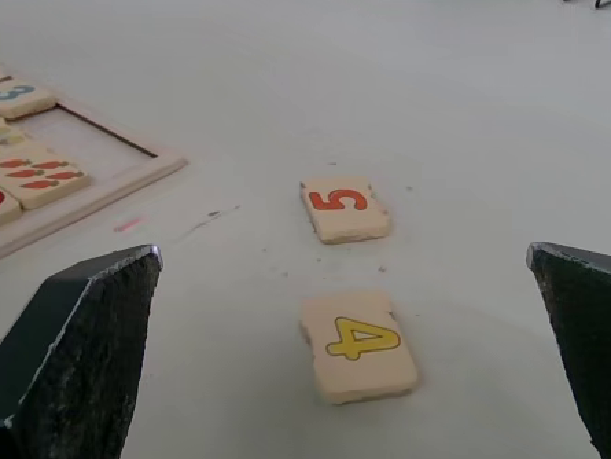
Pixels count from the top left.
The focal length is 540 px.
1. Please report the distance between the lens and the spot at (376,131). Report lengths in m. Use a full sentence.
The spot at (376,131) is at a depth of 0.258 m.
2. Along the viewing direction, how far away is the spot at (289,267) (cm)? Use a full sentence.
The z-distance from the camera to the spot at (289,267) is 18.0 cm.
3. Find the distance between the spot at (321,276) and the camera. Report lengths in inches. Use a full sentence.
The z-distance from the camera to the spot at (321,276) is 7.0 in.
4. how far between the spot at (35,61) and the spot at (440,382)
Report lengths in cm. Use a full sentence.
The spot at (440,382) lies at a distance from the spot at (35,61) of about 28.4 cm.
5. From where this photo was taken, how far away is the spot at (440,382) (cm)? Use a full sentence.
The depth of the spot at (440,382) is 14.5 cm.
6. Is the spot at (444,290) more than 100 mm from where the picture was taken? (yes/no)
yes
